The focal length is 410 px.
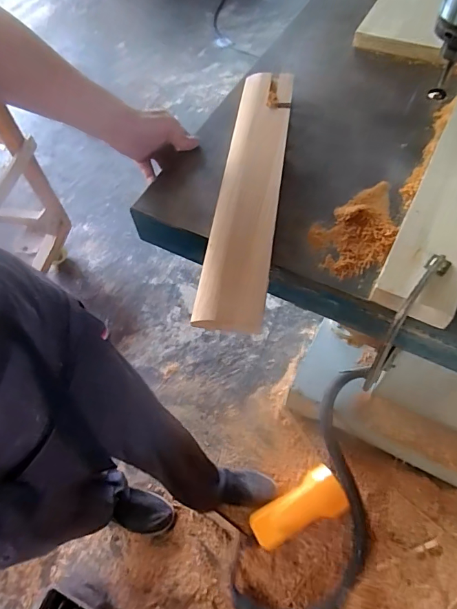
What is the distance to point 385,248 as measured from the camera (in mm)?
491

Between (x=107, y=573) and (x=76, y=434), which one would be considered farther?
(x=107, y=573)

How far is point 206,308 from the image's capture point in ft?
1.47

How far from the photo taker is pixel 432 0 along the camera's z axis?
2.274ft

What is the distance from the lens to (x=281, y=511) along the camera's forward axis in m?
1.09

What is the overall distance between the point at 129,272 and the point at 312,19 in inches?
42.51

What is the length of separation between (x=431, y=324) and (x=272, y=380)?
97.2 centimetres

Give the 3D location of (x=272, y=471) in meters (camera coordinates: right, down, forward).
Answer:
(0.130, 0.495, 1.223)

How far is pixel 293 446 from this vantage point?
4.111ft

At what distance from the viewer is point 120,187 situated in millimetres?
1862

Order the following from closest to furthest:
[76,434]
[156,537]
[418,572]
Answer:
1. [76,434]
2. [418,572]
3. [156,537]

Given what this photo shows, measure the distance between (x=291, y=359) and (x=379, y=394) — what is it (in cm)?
35.8

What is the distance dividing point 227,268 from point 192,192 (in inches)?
6.10

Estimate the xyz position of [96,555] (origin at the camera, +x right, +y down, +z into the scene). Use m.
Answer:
(-0.367, 0.698, 1.146)

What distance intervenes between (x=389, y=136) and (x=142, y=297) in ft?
3.75

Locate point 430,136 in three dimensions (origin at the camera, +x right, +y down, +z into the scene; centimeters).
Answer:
(28.8, -24.0, 58.7)

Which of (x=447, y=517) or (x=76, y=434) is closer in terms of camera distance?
(x=76, y=434)

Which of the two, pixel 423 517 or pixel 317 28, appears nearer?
pixel 317 28

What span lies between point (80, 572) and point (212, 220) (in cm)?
110.4

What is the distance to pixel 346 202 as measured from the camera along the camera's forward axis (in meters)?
0.54

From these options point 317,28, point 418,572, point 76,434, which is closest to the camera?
point 76,434

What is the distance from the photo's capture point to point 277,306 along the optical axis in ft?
5.00

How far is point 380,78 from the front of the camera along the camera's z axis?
0.70 m
